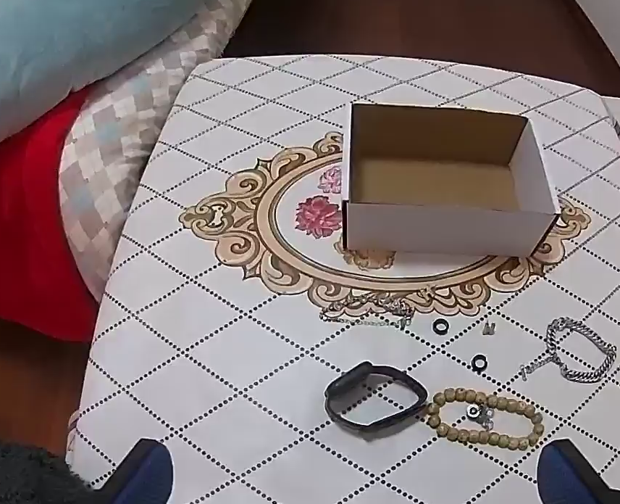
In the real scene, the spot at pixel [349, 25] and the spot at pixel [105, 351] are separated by 133.9 centimetres, point to point.
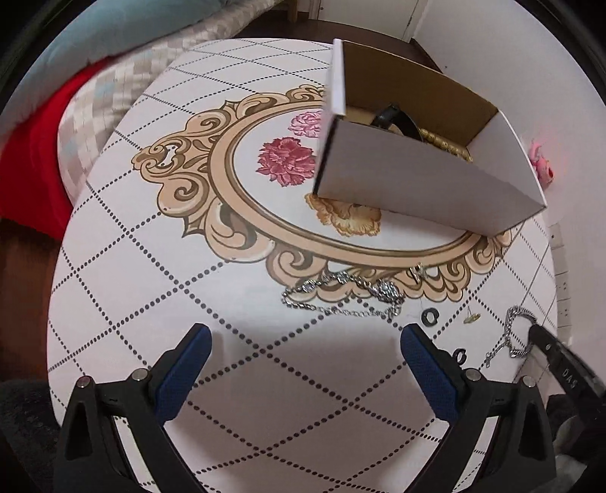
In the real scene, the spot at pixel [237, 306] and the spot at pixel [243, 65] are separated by 26.7 centimetres, point to point.
